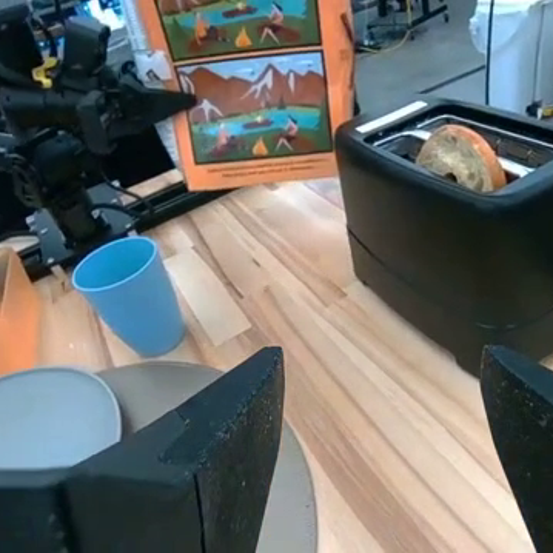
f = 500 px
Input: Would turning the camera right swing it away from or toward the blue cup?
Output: away from
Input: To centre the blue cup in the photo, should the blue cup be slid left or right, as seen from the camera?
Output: right
